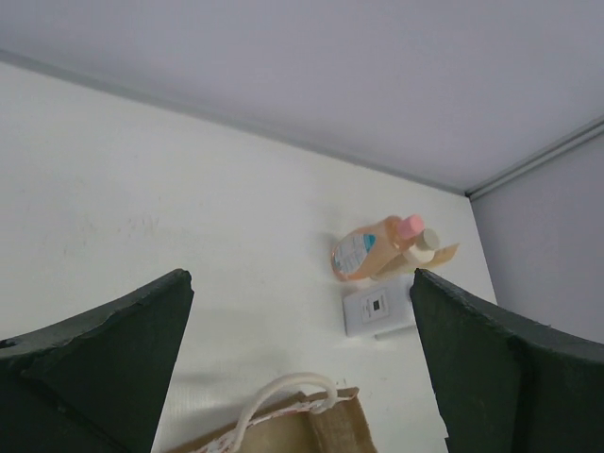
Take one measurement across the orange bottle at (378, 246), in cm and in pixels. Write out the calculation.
Real span ≈ 7.4 cm
Opposite edges: (363, 226), (389, 261)
Apparent span = √((389 - 363)² + (261 - 226)²) = 44 px
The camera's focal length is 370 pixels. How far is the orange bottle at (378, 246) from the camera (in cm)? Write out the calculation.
Depth = focal length × real span / apparent span = 370 × 7.4 / 44 = 62.2 cm
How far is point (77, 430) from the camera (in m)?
0.079
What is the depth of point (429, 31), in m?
0.574
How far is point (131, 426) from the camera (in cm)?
10.1
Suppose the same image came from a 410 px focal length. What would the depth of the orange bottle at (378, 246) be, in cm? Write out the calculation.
Depth = focal length × real span / apparent span = 410 × 7.4 / 44 = 69.0 cm
